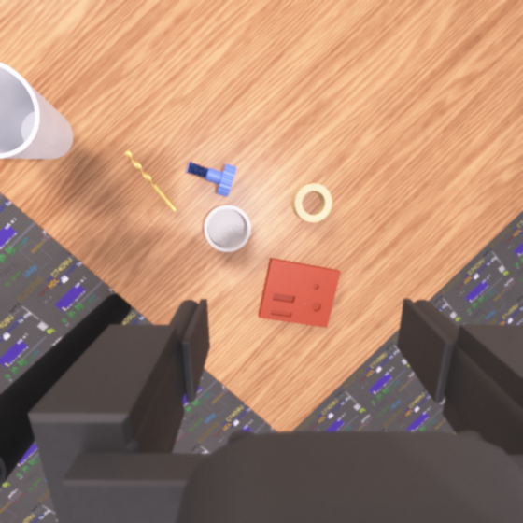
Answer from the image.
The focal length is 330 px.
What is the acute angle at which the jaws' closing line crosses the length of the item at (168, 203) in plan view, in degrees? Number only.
52

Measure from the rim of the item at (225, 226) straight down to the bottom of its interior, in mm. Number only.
26

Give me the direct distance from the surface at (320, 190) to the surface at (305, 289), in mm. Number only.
136

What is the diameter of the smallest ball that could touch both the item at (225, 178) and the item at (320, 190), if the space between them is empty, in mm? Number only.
84

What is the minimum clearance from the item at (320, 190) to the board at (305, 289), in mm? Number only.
59

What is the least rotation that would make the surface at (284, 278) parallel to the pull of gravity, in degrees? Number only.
90

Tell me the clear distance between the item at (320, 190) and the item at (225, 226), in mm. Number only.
64

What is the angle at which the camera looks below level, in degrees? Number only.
77

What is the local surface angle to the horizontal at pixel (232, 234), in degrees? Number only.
0

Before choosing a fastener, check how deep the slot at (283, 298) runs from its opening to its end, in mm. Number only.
6

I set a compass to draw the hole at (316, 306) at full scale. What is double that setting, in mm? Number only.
13

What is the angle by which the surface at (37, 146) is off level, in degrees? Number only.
83

